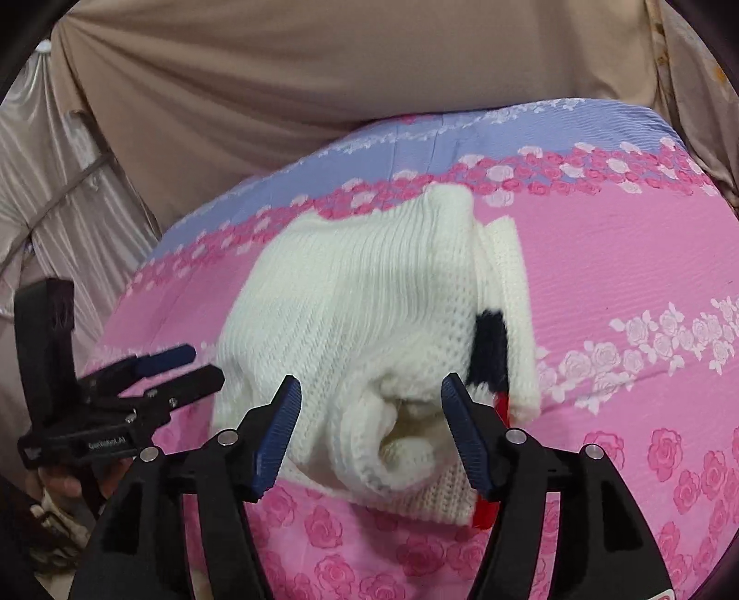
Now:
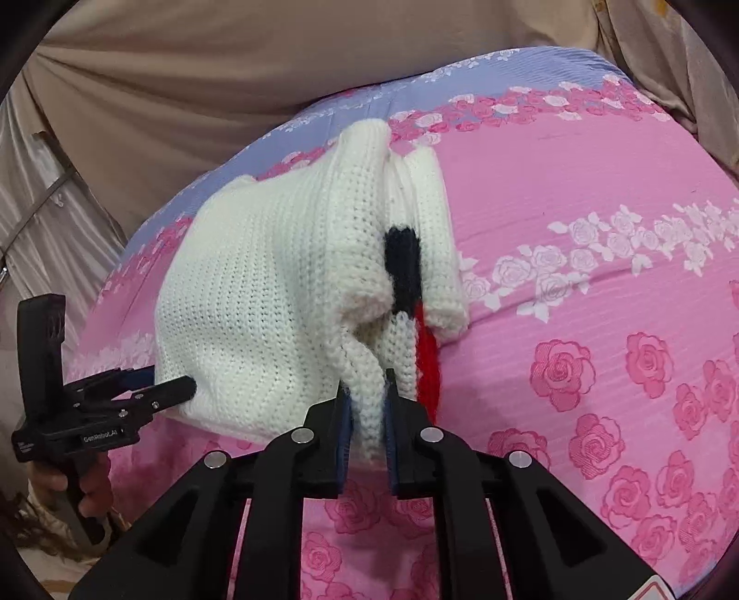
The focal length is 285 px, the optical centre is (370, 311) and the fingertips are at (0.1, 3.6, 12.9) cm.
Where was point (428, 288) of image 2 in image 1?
[515, 385]
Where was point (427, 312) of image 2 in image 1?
[512, 407]
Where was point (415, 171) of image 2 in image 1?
[498, 245]
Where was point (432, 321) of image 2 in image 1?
[514, 414]
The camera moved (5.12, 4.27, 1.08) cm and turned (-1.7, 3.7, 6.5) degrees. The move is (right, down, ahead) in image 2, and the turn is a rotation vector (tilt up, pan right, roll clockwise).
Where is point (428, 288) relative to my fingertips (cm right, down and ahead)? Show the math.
Same point in image 1: (515, 385)
Lens distortion: too large to triangulate
Estimated depth ≈ 14.4 cm
Right of the camera = (x − centre x) × depth ÷ focal length = (428 − 370) × 14.4 ÷ 285 = 2.9 cm
Down from the camera = (y − centre y) × depth ÷ focal length = (288 − 311) × 14.4 ÷ 285 = -1.2 cm
Offset = (right, down, depth) − fingertips = (2.9, -1.2, 14.4) − (0.1, 3.6, 12.9) = (2.8, -4.8, 1.5) cm
Is that point where the fingertips would close? no
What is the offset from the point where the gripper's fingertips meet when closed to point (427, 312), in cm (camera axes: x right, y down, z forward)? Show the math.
Same point in image 1: (512, 407)
Lens distortion: too large to triangulate
Estimated depth ≈ 13.8 cm
Right of the camera = (x − centre x) × depth ÷ focal length = (427 − 370) × 13.8 ÷ 285 = 2.8 cm
Down from the camera = (y − centre y) × depth ÷ focal length = (312 − 311) × 13.8 ÷ 285 = 0.0 cm
Offset = (right, down, depth) − fingertips = (2.8, 0.0, 13.8) − (0.1, 3.6, 12.9) = (2.7, -3.6, 0.9) cm
Is that point where the fingertips would close? no
